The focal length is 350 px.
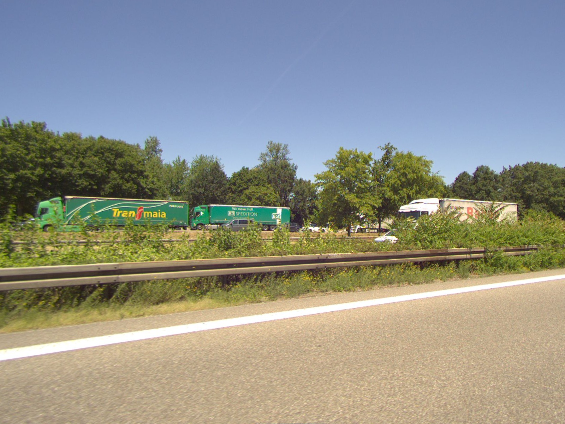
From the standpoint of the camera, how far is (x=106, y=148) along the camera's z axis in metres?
52.2

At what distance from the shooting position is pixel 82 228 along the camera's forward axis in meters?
6.61

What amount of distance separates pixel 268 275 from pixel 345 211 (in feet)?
116

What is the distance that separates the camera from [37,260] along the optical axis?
556 centimetres

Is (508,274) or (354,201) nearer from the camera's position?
(508,274)

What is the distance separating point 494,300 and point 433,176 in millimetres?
36520

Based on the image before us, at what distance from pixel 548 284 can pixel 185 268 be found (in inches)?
314

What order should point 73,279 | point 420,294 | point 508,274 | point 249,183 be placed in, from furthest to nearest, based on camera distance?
point 249,183
point 508,274
point 420,294
point 73,279

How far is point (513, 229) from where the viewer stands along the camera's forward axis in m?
10.9

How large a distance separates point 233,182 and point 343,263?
243 feet

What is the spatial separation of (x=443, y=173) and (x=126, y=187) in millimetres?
44291

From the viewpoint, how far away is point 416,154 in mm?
41185

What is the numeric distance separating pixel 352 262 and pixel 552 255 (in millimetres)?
8474

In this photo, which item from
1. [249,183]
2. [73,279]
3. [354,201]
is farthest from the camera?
[249,183]

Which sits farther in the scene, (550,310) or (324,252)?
(324,252)

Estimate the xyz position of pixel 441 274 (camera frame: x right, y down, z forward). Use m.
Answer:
(4.08, 1.53, 8.73)

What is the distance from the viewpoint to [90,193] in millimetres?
52023

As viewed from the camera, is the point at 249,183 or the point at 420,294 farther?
the point at 249,183

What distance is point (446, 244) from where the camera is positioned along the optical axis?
368 inches

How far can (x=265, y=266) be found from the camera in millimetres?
6750

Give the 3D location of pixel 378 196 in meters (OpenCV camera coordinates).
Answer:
(11.03, -1.65, 39.55)

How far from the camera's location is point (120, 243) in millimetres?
6663

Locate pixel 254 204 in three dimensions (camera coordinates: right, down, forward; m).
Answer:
(-4.66, -1.29, 58.73)
